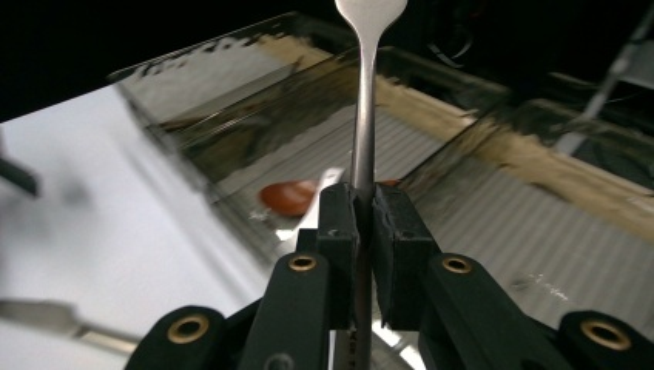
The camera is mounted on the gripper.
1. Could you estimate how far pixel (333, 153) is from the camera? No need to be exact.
approx. 37 cm
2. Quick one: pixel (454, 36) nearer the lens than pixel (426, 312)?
no
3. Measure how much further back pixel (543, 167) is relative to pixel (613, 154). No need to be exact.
approx. 4 cm
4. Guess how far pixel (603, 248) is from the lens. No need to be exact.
approx. 27 cm
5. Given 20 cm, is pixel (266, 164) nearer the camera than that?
no
